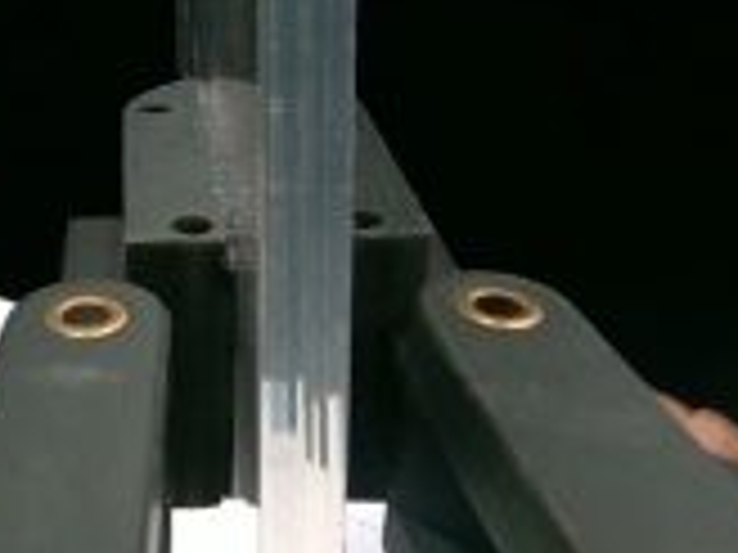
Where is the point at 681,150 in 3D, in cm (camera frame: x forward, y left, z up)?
(122.7, -35.5, 15.1)

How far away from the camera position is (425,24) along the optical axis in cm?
119.5

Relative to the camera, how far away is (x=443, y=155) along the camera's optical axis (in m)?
1.250

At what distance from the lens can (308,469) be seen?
0.081 meters

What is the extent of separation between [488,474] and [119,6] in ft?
3.806

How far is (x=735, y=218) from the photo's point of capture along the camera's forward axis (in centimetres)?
125.3

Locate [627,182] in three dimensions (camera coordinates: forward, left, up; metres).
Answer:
(1.245, -0.299, 0.116)

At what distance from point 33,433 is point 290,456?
2.4cm

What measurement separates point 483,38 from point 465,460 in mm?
1168

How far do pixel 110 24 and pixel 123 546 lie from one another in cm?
117.2

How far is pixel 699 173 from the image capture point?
123.7cm

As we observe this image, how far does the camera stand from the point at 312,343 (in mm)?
78

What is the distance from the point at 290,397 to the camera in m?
0.079

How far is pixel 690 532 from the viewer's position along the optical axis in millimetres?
61

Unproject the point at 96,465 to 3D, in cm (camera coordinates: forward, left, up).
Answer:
(6.1, 1.7, -1.2)

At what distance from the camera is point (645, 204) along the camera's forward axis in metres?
1.255
